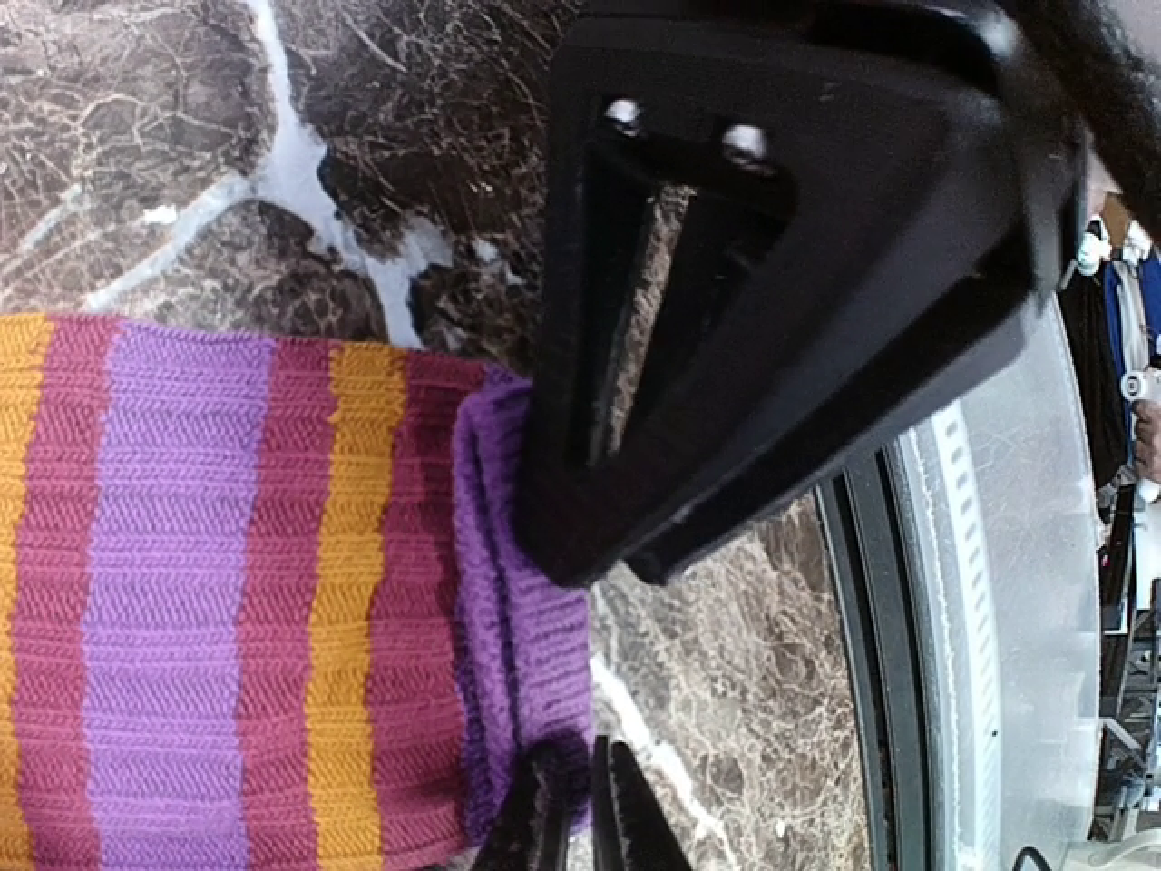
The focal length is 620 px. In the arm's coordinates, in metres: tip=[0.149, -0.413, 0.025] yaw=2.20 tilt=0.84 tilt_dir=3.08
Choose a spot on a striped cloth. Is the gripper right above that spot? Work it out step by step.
Striped cloth: pixel (260, 672)
Going straight down, the gripper lands at: (562, 760)
Gap right in the image ≈ -0.049 m
Gap up in the image ≈ 0.019 m
Image right, in the arm's axes = (cos(yaw), sin(yaw)) = (cos(2.20), sin(2.20)) = (-0.589, 0.808)
Image up, in the arm's axes = (-sin(yaw), cos(yaw)) = (-0.808, -0.589)
Move = gap right × image right + gap up × image up = -0.049 × (-0.589, 0.808) + 0.019 × (-0.808, -0.589) = (0.014, -0.051) m
Goal = tip + move = (0.149, -0.413) + (0.014, -0.051) = (0.163, -0.464) m
Length of the move = √(0.014² + (-0.051)²) = 0.053 m
Lined up (within 0.02 m)? 0.053 ≥ 0.02, so no
